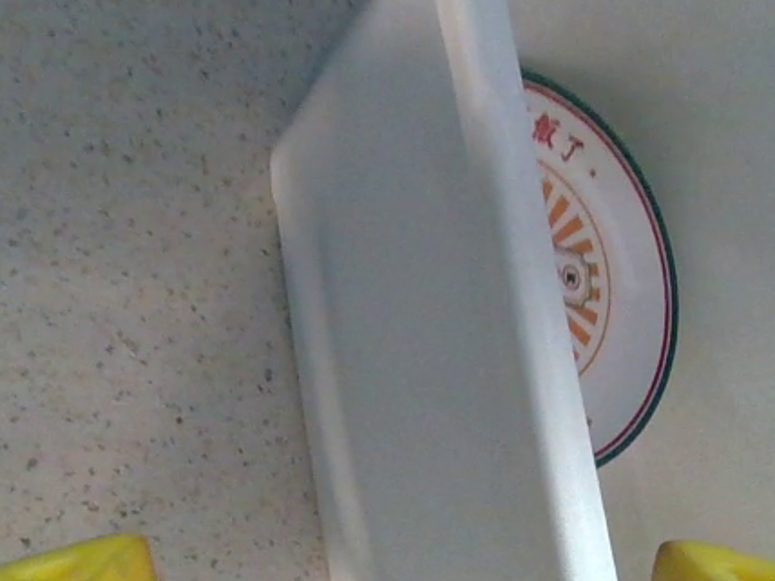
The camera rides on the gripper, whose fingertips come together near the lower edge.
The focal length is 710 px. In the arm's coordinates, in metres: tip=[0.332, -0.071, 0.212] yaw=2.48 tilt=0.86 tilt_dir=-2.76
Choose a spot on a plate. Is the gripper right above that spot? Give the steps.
Plate: at (614, 256)
Where the gripper would land: (131, 520)
Error right in the picture: about 0.203 m
Error up in the picture: about 0.124 m
Picture right, in the arm's axes = (cos(yaw), sin(yaw)) = (cos(2.48), sin(2.48)) = (-0.789, 0.614)
Picture up, in the arm's axes = (-sin(yaw), cos(yaw)) = (-0.614, -0.789)
Move = error right * picture right + error up * picture up = 0.203 * (-0.789, 0.614) + 0.124 * (-0.614, -0.789) = (-0.236, 0.027) m
New position = tip + move = (0.332, -0.071) + (-0.236, 0.027) = (0.096, -0.044) m
Length of the move = sqrt((-0.236)^2 + 0.027^2) = 0.238 m
Lined up (within 0.02 m)? 0.238 >= 0.02, so no
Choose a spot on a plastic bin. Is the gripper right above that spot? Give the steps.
Plastic bin: at (750, 31)
Where the gripper would land: (131, 520)
Error right in the picture: about 0.211 m
Error up in the picture: about 0.203 m
Picture right, in the arm's axes = (cos(yaw), sin(yaw)) = (cos(2.48), sin(2.48)) = (-0.789, 0.614)
Picture up, in the arm's axes = (-sin(yaw), cos(yaw)) = (-0.614, -0.789)
Move = error right * picture right + error up * picture up = 0.211 * (-0.789, 0.614) + 0.203 * (-0.614, -0.789) = (-0.291, -0.031) m
New position = tip + move = (0.332, -0.071) + (-0.291, -0.031) = (0.041, -0.102) m
Length of the move = sqrt((-0.291)^2 + (-0.031)^2) = 0.293 m
Lined up (within 0.02 m)? 0.293 >= 0.02, so no
